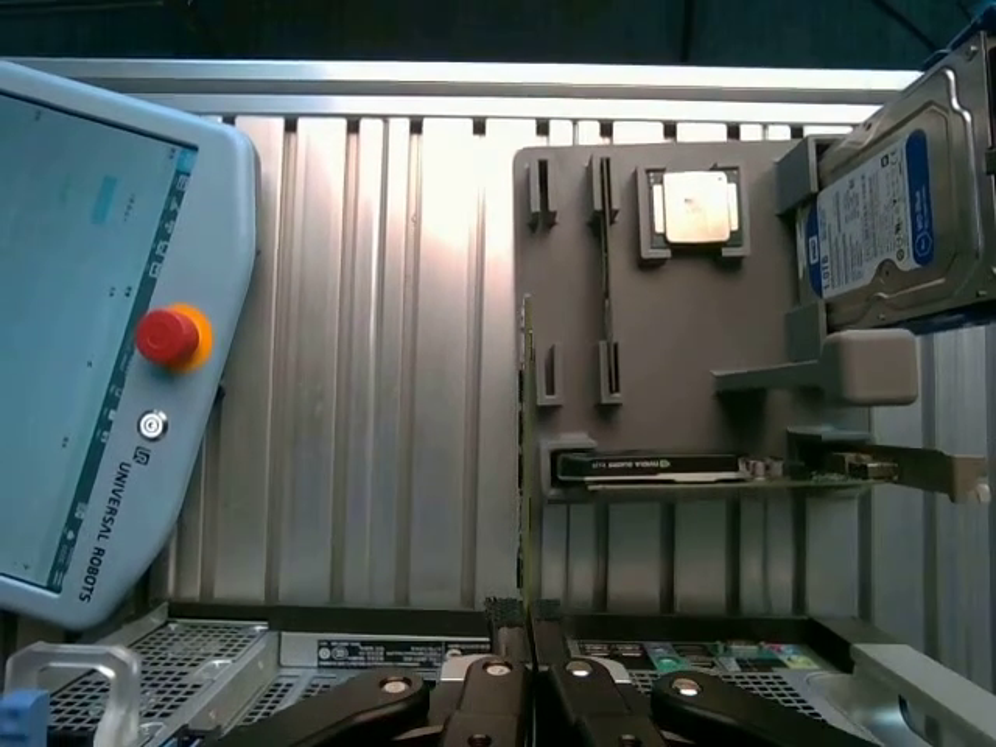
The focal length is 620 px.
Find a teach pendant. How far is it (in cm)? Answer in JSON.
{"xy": [94, 341], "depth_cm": 34.5}
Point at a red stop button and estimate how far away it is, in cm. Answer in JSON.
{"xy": [167, 335], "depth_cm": 31.8}
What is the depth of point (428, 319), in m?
0.376
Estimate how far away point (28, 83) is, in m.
0.346
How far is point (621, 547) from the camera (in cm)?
36.8
